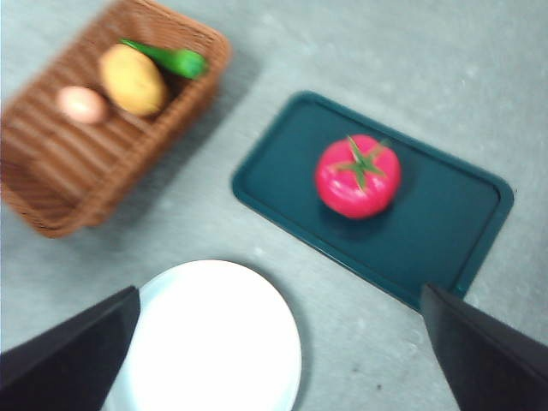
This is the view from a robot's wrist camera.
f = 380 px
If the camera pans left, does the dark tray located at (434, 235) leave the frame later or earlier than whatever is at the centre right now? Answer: Earlier
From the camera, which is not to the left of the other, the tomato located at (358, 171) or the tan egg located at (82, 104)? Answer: The tomato
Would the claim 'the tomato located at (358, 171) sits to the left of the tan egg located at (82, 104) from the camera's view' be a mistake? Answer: Yes
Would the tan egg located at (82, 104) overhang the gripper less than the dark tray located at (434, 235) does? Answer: Yes
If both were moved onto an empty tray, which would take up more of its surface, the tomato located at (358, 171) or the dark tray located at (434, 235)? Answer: The dark tray
